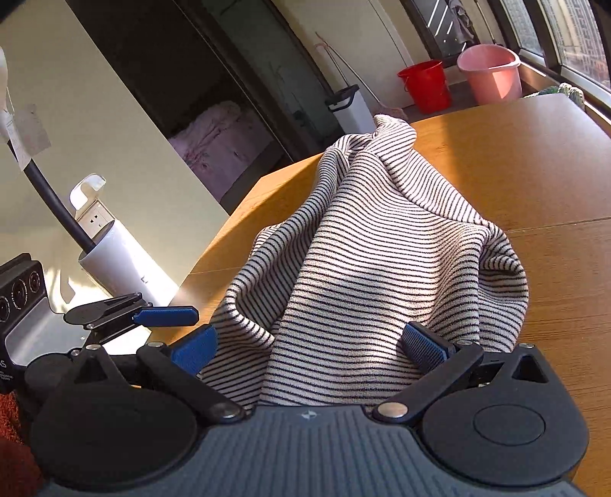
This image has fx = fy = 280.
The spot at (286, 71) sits 5.9 feet from the camera.
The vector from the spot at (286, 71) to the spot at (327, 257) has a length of 7.1 feet.
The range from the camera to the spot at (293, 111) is 6.2 feet.
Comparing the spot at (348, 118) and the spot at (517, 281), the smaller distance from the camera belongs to the spot at (517, 281).
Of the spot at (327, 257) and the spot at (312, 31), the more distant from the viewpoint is the spot at (312, 31).
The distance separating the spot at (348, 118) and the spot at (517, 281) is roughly 5.8 feet.
